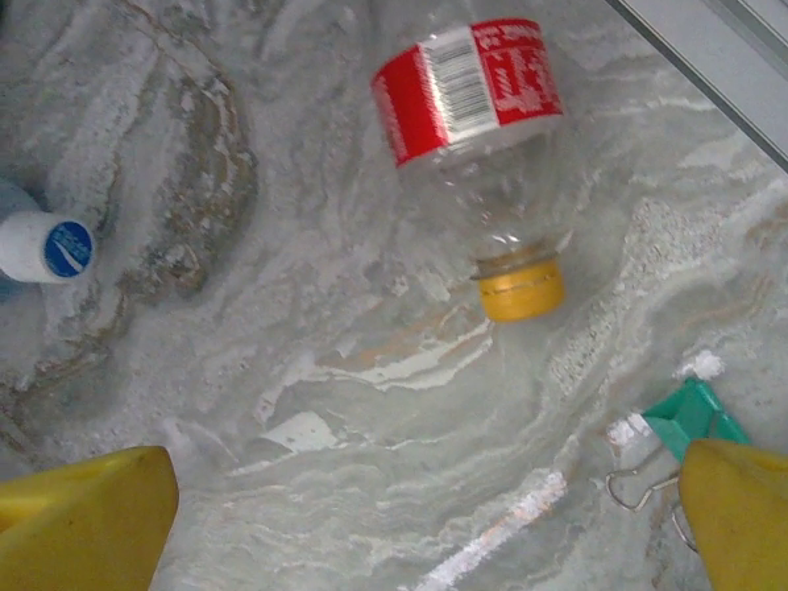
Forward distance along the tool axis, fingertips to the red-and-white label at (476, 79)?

9.8 centimetres along the approach axis.

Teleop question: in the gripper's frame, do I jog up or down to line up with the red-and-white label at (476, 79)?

You'd move up.

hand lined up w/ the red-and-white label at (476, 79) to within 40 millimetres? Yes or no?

No.

